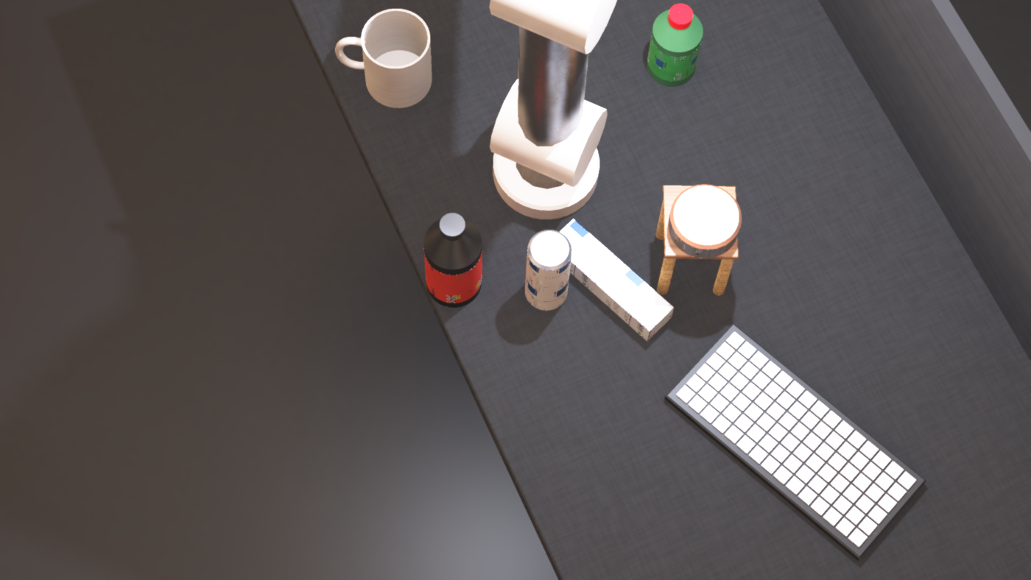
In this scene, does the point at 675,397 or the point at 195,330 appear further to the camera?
the point at 195,330

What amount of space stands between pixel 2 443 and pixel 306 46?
2.790ft

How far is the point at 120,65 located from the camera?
127.82 inches

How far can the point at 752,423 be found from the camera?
2.287 m

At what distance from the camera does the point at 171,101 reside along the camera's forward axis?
10.569 feet

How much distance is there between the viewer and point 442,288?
90.61 inches

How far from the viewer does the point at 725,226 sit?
87.71 inches

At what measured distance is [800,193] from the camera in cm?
242.4

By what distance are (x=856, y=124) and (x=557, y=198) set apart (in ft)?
1.360

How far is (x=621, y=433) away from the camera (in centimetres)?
229.3

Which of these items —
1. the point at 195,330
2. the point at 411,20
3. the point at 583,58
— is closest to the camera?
the point at 583,58

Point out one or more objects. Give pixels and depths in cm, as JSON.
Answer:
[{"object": "keyboard", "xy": [795, 441], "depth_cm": 227.6}, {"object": "can", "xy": [704, 221], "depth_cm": 223.0}]

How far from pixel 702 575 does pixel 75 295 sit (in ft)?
4.293

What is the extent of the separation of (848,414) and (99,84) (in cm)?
153.6

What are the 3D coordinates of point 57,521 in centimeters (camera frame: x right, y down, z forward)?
(-71.0, 35.9, 293.3)

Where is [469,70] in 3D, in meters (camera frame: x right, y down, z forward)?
(-0.060, -0.289, 2.484)

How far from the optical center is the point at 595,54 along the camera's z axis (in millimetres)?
2497

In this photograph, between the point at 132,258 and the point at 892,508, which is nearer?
the point at 892,508
